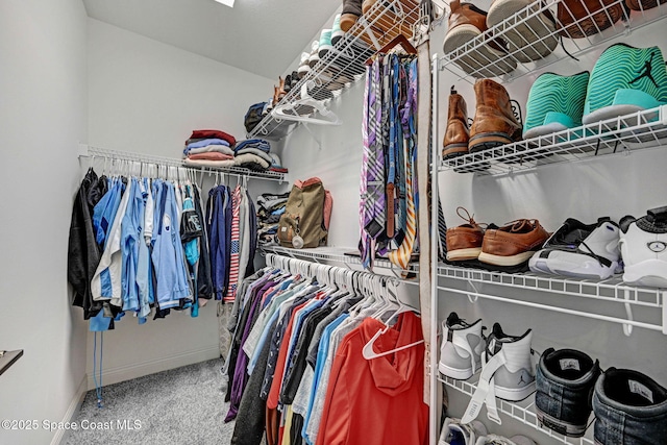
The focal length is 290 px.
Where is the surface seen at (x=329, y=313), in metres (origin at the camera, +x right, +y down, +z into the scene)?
(-0.02, 0.39, 1.23)

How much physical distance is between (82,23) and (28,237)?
173 cm

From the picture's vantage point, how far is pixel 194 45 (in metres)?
2.43

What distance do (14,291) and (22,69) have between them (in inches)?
33.2

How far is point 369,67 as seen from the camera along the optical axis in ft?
3.70

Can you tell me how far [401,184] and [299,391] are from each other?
0.86 metres

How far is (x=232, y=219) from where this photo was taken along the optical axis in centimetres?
230

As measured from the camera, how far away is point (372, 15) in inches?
48.6

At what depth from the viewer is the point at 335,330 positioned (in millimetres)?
1065

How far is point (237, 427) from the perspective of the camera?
52.8 inches

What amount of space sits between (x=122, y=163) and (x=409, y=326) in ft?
7.54

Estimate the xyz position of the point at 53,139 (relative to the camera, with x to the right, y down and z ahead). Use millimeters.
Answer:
(-1387, -413, 1429)

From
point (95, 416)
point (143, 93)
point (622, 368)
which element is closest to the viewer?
point (622, 368)

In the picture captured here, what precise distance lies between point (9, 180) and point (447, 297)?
1.69 meters

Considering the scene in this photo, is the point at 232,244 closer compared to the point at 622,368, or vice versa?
the point at 622,368

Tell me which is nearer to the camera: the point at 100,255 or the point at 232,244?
the point at 100,255

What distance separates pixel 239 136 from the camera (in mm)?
2785

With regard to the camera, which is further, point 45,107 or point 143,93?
point 143,93

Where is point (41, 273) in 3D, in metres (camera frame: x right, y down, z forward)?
(-1.32, 0.23, 1.30)

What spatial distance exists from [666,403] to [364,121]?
104 centimetres

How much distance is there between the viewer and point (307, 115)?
2.21 metres

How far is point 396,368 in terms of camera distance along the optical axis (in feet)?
3.32

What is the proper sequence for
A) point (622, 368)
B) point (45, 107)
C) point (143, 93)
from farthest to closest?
point (143, 93) → point (45, 107) → point (622, 368)
